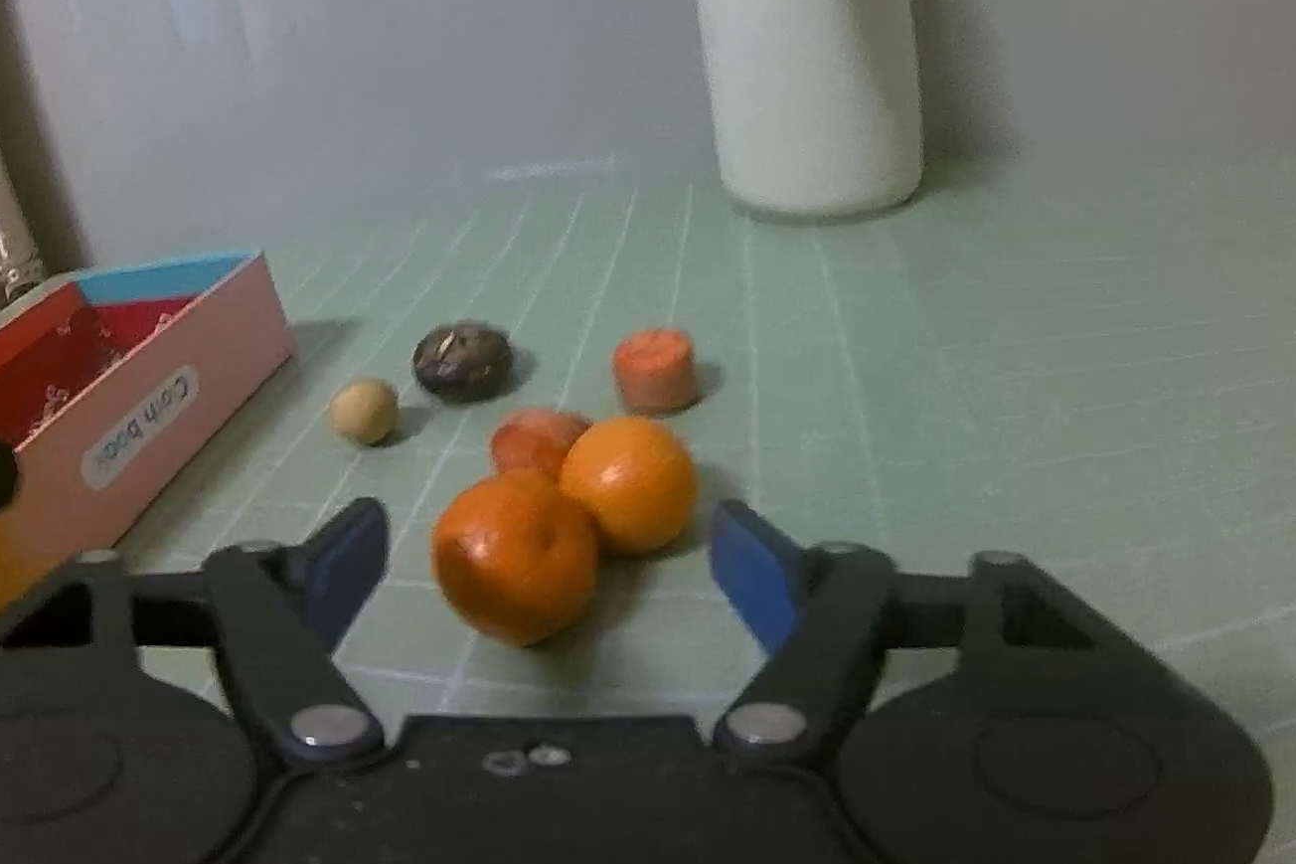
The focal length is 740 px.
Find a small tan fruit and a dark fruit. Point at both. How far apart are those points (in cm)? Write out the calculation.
Small tan fruit: pixel (363, 408), depth ~ 27.5 cm
Dark fruit: pixel (463, 360), depth ~ 29.3 cm
Difference across the image ~ 4.1 cm
Depth difference = 29.3 - 27.5 = 1.8 cm
Total distance = sqrt(difference across the image**2 + depth difference**2) = sqrt(4.1**2 + 1.8**2) = 4.5 cm
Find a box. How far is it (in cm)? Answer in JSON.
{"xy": [150, 399], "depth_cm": 27.6}
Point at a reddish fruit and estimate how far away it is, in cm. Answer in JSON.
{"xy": [533, 438], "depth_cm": 22.5}
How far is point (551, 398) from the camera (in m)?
0.293
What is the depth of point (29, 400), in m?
0.362
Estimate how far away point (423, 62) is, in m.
0.550
